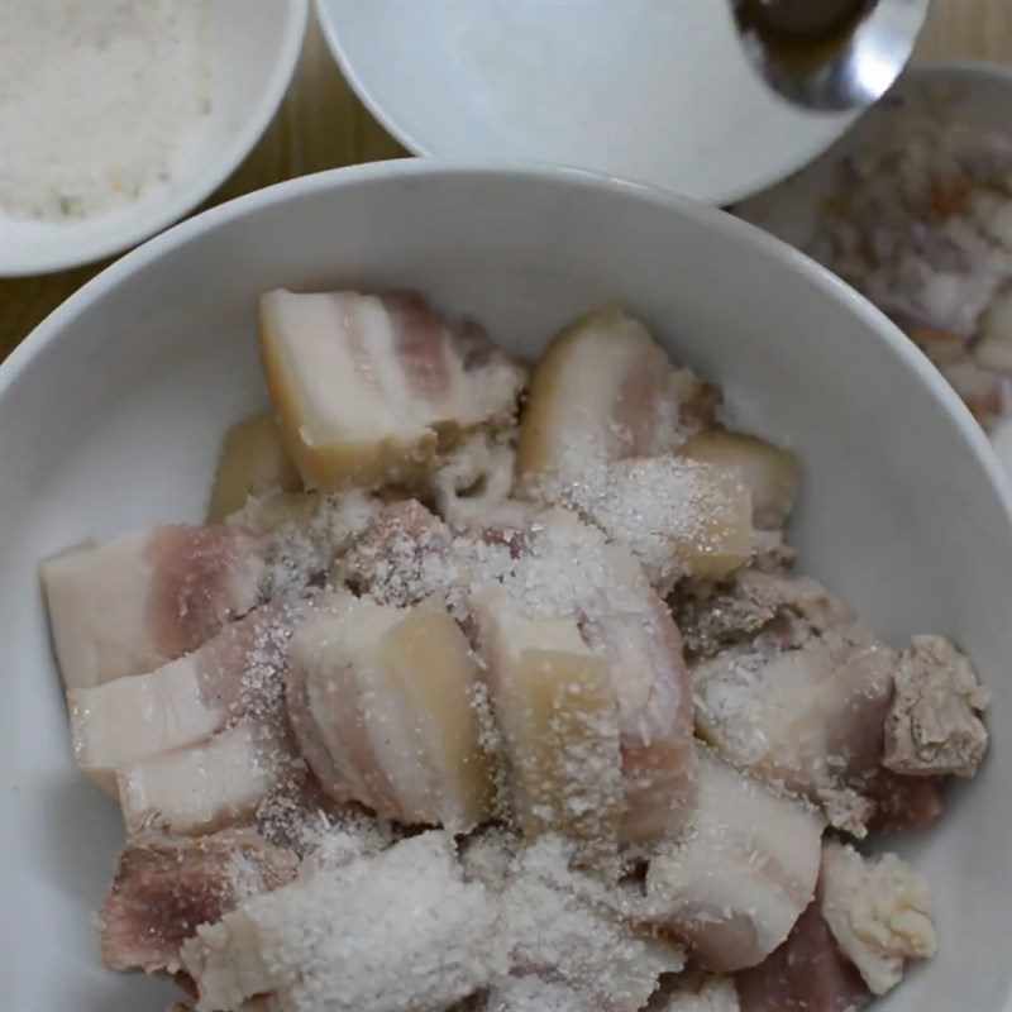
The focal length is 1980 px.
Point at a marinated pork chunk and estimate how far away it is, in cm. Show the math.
Position in the image: (625, 647)
Opposite edges: (544, 512), (681, 824)
Apparent size = √((681 − 544)² + (824 − 512)²) = 341 px
Physical size ≈ 5.5 cm
Depth = focal length × physical size ÷ apparent size = 1980 × 5.5 ÷ 341 = 31.9 cm
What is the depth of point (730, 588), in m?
0.346
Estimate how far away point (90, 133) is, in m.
0.374
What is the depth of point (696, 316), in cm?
35.4
